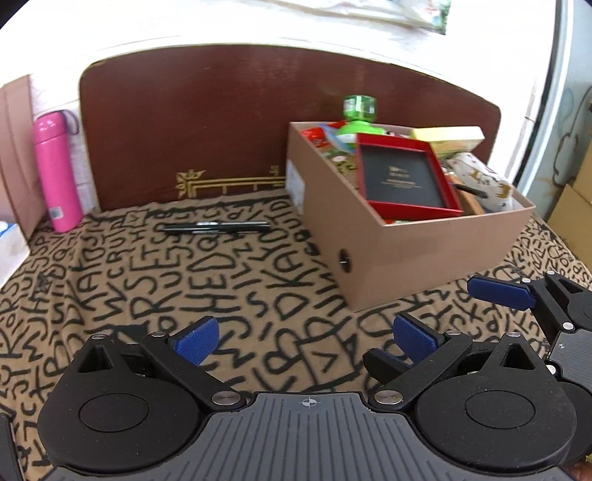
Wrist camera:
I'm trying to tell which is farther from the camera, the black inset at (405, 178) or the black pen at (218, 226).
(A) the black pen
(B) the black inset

(A) the black pen

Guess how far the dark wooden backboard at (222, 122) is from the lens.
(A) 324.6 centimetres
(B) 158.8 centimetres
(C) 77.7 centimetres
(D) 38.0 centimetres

(D) 38.0 centimetres

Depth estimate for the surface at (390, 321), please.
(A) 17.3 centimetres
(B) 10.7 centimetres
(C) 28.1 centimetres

(C) 28.1 centimetres

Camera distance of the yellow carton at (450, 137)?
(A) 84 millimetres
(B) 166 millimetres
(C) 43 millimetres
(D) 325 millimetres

(D) 325 millimetres

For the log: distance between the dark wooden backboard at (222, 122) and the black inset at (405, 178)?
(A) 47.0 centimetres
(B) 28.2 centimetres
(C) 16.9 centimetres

(B) 28.2 centimetres

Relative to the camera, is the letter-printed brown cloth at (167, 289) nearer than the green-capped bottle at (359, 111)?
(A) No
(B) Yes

(B) Yes

